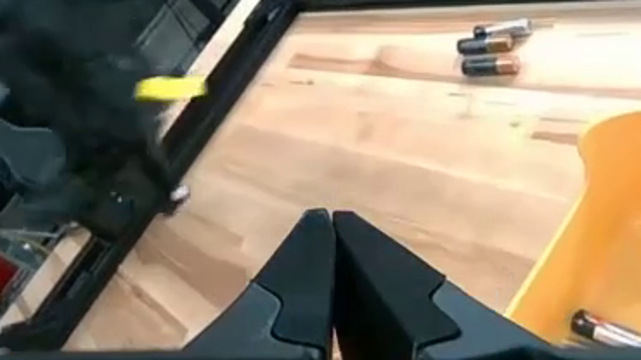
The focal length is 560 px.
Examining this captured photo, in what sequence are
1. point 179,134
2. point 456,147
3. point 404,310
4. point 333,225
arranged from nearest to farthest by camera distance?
1. point 404,310
2. point 333,225
3. point 456,147
4. point 179,134

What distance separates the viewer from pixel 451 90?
51.0 centimetres

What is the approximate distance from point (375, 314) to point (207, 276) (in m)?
0.51

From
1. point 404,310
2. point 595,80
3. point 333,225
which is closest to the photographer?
point 404,310

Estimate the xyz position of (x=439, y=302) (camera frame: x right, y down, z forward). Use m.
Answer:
(0.014, 0.015, 0.071)

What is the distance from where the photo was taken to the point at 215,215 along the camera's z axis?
24.23 inches

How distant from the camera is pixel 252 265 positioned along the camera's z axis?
0.54m

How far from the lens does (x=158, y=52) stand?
332.6 cm

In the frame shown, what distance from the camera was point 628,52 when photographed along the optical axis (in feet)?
1.40

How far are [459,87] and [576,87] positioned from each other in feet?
0.33

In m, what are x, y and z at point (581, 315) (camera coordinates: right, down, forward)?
(0.145, 0.075, 0.330)

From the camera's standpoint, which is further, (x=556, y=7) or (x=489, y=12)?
(x=489, y=12)

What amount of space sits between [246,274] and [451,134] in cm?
22.6

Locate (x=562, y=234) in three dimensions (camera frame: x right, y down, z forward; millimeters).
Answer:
(133, 30, 323)

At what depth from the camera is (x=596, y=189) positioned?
1.075ft

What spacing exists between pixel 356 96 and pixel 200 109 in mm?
251

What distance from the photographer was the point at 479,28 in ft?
1.68

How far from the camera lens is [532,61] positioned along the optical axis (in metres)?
0.47

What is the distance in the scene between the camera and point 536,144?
1.409ft

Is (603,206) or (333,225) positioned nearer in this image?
(333,225)

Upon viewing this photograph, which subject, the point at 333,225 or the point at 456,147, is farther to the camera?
the point at 456,147

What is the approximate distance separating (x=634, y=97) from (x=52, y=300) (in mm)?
643

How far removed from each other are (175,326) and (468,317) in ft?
1.73
